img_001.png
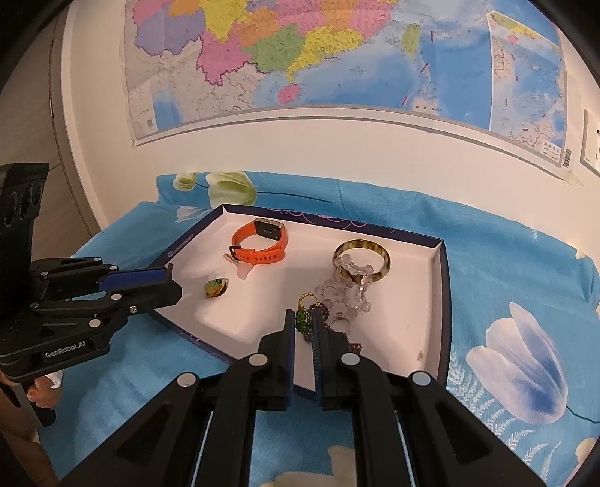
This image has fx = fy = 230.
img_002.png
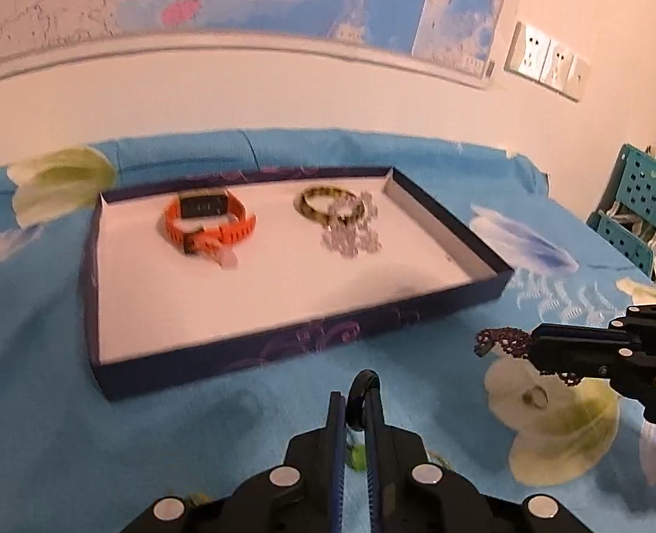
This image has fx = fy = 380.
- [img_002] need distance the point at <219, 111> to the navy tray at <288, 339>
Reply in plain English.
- The distance is about 28.4 centimeters.
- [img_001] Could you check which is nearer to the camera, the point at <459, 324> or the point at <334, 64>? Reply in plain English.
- The point at <459, 324>, it seems.
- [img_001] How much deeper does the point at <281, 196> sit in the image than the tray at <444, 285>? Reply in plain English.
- Around 17.4 centimeters, I think.
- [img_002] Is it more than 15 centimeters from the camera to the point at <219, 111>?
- Yep.
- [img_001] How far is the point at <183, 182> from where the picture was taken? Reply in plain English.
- It's roughly 43.8 centimeters from the lens.
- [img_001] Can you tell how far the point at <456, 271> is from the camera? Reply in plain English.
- Maybe 22.1 centimeters.
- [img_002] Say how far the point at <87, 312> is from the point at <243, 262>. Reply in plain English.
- ~12.3 centimeters
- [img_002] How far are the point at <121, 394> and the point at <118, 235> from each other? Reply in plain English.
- 15.4 centimeters
